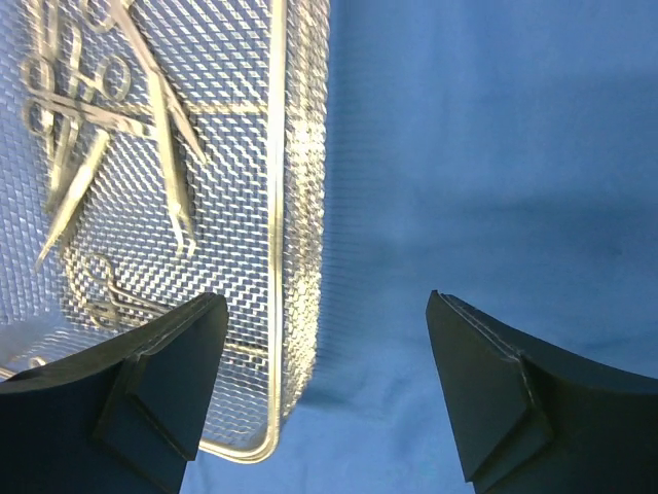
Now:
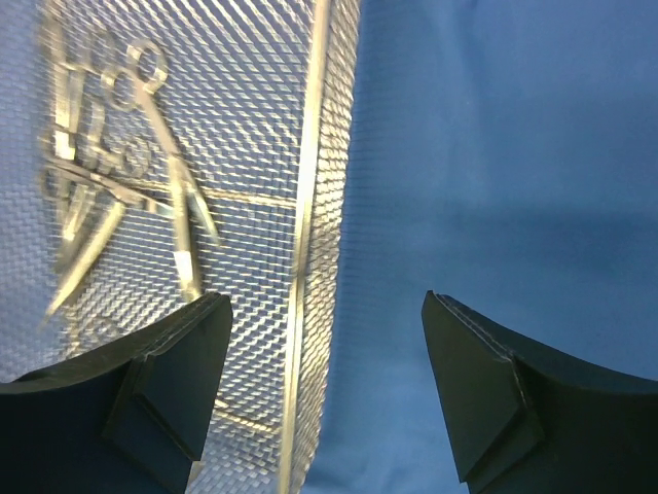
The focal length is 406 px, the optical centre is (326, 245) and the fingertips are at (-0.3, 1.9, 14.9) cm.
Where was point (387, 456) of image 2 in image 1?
[386, 368]
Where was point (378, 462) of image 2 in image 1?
[378, 375]
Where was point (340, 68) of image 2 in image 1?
out of view
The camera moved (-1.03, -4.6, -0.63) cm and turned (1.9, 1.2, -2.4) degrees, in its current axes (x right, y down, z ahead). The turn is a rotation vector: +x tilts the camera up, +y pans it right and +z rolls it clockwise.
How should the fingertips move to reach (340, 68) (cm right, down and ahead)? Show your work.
Same point in image 1: out of view, so can't triangulate
Depth by eye ≈ 20.0 cm
Right of the camera = (x - centre x) × depth / focal length = (340 - 326) × 20.0 / 406 = 0.7 cm
Down from the camera = (y - centre y) × depth / focal length = (68 - 245) × 20.0 / 406 = -8.7 cm
Offset = (right, down, depth) - fingertips = (0.7, -8.7, 20.0) - (-0.3, 1.9, 14.9) = (1.0, -10.6, 5.1) cm
Would closing now pinch that exact spot? no
